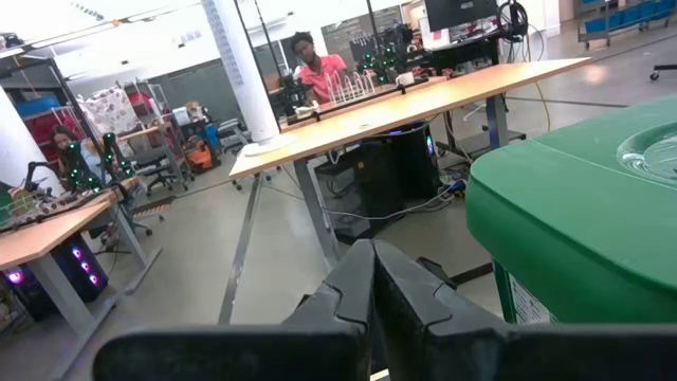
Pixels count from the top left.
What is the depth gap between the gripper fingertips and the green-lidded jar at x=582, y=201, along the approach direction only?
~0.8 cm
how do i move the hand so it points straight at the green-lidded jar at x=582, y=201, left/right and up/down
right: 6.9 cm and up: 1.5 cm
